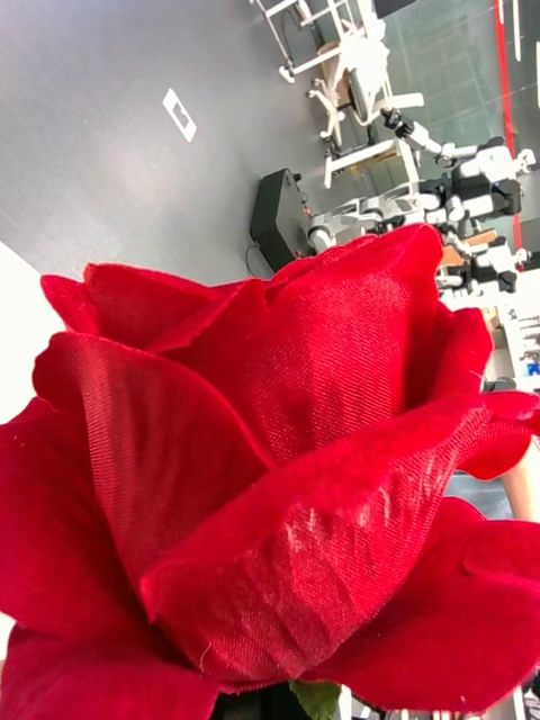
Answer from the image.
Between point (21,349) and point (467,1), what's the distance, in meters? 5.133 m
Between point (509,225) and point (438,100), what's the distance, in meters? 1.556 m
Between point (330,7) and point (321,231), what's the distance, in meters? 2.441 m
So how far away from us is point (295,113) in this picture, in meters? 3.659 m
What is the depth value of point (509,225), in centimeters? 422.8 cm
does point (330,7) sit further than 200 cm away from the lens yes
